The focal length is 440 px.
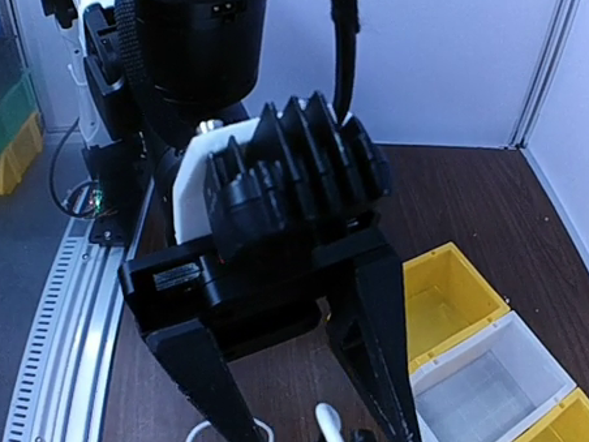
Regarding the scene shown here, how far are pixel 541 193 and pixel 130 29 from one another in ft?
2.514

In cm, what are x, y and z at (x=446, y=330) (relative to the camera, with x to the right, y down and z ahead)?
(19.3, 14.2, 53.3)

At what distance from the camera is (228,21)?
149 millimetres

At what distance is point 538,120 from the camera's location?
0.801m

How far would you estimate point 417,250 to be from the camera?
24.84 inches

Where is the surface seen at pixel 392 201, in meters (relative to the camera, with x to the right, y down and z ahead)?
(0.159, -0.032, 0.704)

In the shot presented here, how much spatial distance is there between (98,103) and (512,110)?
837 millimetres

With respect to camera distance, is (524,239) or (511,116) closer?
(524,239)

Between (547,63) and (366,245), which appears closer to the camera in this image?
(366,245)

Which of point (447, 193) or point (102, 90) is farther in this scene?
point (447, 193)

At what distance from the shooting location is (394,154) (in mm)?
793

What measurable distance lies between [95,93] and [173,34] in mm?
102

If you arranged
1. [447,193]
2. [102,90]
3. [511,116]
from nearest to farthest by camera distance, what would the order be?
[102,90] < [447,193] < [511,116]

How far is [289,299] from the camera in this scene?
6.42 inches

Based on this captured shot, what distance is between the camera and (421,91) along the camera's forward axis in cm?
79.6

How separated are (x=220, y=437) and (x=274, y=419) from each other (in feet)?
0.206

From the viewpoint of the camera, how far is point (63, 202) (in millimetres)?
679

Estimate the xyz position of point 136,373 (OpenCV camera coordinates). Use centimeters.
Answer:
(-19.2, 18.1, 48.7)

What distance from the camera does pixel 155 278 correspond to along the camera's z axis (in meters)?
0.150

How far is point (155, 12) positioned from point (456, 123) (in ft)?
2.660

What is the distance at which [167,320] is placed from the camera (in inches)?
6.18

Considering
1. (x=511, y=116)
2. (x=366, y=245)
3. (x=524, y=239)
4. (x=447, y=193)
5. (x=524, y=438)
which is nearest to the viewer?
(x=366, y=245)

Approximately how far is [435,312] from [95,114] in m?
0.506
